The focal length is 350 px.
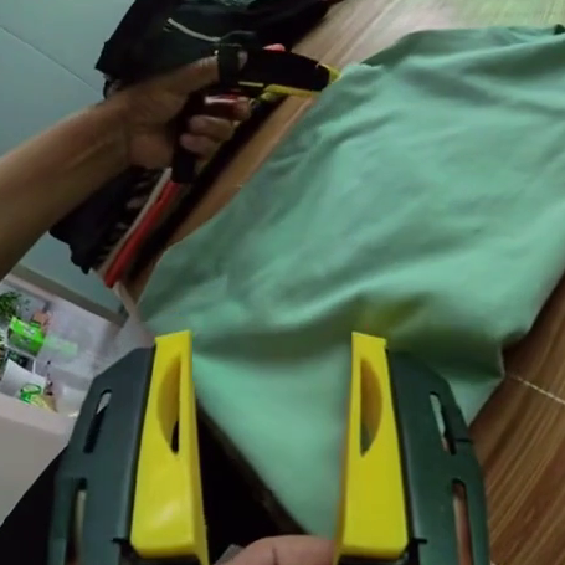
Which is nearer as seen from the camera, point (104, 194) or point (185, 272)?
point (185, 272)

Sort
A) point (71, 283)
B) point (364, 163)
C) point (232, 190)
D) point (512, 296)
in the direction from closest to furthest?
point (512, 296), point (364, 163), point (232, 190), point (71, 283)

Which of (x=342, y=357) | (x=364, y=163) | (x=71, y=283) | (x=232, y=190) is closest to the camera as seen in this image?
(x=342, y=357)

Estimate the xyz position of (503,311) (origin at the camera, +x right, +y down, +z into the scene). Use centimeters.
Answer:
(10.7, 1.0, 15.0)

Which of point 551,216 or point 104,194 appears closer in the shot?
point 551,216

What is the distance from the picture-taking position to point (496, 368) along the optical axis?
0.464 ft

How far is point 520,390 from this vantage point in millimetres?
135

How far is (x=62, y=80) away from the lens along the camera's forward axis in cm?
156.9

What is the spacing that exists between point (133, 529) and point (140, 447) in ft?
0.068

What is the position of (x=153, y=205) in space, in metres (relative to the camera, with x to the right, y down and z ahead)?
(-0.195, -0.123, 0.513)

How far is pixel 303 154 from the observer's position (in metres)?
0.333

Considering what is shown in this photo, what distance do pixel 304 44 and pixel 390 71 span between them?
17.27 inches

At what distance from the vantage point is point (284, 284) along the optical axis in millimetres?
256

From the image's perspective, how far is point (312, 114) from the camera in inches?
13.52

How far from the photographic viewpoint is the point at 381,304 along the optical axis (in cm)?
19.7

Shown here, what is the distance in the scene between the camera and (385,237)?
0.224 meters

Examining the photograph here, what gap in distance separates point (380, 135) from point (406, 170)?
0.197ft

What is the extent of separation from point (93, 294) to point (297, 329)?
2115mm

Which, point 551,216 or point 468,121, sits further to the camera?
point 468,121

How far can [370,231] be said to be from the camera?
235 mm

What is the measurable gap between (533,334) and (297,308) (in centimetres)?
14.6

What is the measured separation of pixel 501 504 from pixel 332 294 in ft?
0.510

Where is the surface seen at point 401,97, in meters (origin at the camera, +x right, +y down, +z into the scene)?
(0.108, -0.174, 0.294)
